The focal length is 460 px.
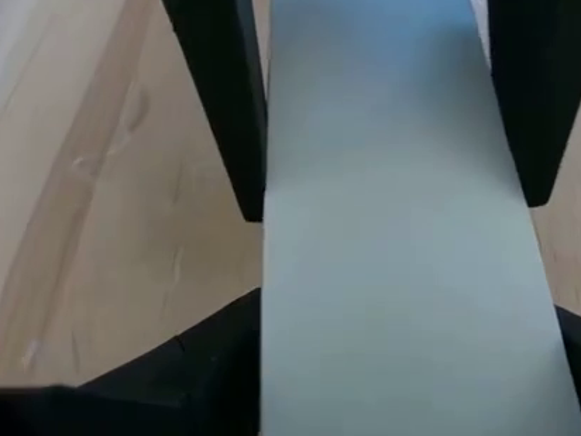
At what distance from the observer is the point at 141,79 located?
0.615 ft

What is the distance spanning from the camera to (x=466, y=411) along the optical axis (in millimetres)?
69

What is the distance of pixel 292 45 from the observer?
0.11 metres

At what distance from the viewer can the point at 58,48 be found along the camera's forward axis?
194 millimetres

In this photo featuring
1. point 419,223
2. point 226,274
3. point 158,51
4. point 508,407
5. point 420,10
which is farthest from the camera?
point 158,51

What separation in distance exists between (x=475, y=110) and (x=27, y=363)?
144 mm

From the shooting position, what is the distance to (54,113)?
18.1 cm

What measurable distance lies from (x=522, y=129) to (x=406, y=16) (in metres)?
0.04

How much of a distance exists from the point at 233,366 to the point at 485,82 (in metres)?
0.08

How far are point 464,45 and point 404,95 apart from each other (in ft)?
0.07

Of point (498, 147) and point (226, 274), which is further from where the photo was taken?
point (226, 274)

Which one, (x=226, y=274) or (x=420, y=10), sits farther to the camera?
(x=226, y=274)

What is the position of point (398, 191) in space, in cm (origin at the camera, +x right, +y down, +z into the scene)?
(2.2, -0.6, 9.2)

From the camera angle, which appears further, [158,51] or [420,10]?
[158,51]

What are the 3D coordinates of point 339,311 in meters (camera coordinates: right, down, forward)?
(0.009, 0.017, 0.080)

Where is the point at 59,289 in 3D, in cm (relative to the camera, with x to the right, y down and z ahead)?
(-7.3, 2.3, 15.5)

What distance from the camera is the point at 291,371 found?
2.95 inches

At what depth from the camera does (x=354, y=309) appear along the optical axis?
8.0cm

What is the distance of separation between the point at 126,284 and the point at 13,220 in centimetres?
4.5

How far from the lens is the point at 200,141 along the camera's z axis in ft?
0.58

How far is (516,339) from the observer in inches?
2.88

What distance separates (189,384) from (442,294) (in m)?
0.04

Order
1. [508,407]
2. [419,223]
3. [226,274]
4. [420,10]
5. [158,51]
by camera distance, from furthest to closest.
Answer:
[158,51] → [226,274] → [420,10] → [419,223] → [508,407]
